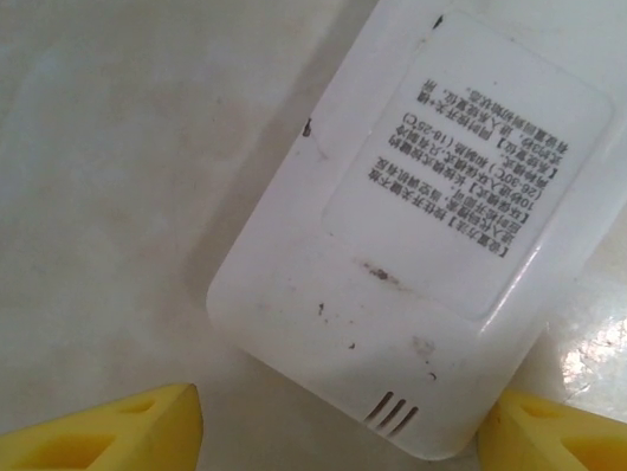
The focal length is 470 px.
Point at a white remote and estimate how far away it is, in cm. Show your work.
Location: (435, 224)
Opposite edges: (341, 63), (607, 230)
Apparent size = sqrt((607 - 341)**2 + (230 - 63)**2) = 314 px
Real size ~ 5.1 cm
Depth = focal length * real size / apparent size = 470 * 5.1 / 314 = 7.6 cm
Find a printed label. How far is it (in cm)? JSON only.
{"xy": [471, 165], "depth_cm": 7.3}
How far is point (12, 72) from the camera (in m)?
0.098
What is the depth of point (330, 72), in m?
0.092
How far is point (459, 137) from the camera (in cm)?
7.3
